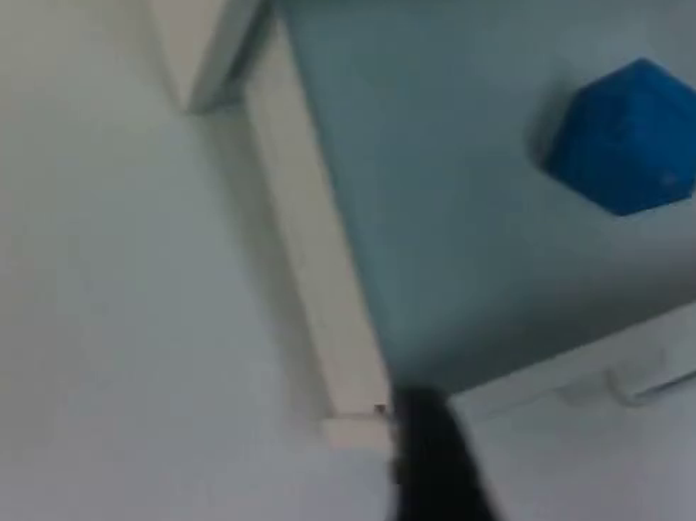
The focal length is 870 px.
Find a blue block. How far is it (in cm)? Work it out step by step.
Pixel: (634, 136)
Edges: (598, 204), (674, 78)
Size in pixels = sqrt((674 - 598)^2 + (204 - 78)^2) = 147 px
Actual size ≈ 7.0 cm
Depth = focal length * actual size / size in pixels = 870 * 7.0 / 147 = 41.4 cm
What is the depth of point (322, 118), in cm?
42.9
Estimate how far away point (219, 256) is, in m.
0.393
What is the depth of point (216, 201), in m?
0.403
